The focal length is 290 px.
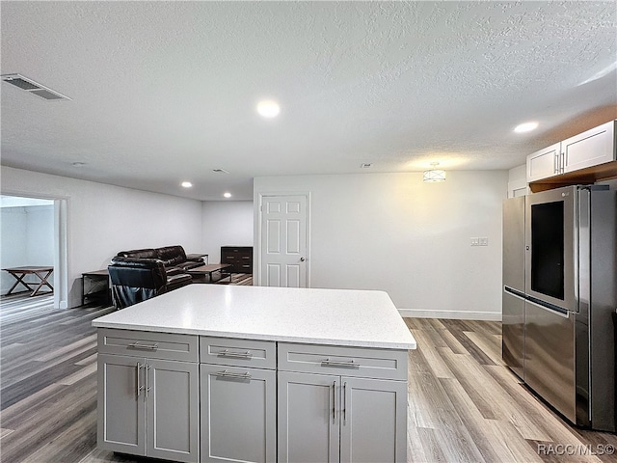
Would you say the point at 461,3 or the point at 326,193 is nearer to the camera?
the point at 461,3

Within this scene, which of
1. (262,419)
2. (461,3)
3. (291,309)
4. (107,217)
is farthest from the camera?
(107,217)

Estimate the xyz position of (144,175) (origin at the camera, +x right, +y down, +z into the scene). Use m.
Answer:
(-2.87, -0.98, 5.03)

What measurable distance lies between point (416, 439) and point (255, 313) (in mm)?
1431

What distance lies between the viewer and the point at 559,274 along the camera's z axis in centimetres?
228

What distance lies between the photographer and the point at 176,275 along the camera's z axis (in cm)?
580

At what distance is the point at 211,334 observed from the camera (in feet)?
5.36

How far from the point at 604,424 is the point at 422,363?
140 cm

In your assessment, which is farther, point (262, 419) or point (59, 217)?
point (59, 217)

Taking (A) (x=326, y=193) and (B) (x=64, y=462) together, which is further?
(A) (x=326, y=193)

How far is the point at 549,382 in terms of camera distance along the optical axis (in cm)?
236

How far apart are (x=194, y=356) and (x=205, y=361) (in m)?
0.08

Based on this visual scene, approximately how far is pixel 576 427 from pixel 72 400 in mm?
3986

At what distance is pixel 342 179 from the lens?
502 cm

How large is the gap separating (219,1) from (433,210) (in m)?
4.42

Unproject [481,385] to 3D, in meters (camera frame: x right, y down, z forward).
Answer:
(1.63, 1.45, 2.72)

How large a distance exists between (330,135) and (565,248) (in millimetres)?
2179

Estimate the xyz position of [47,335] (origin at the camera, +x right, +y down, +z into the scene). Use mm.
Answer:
(-3595, 1429, 3973)

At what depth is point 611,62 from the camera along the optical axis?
1.60 metres

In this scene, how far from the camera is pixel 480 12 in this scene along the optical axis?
48.4 inches

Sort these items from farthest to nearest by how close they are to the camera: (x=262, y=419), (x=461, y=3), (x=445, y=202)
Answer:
(x=445, y=202) > (x=262, y=419) > (x=461, y=3)

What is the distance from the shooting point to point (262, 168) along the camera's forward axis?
14.9 ft

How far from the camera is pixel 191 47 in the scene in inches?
57.7
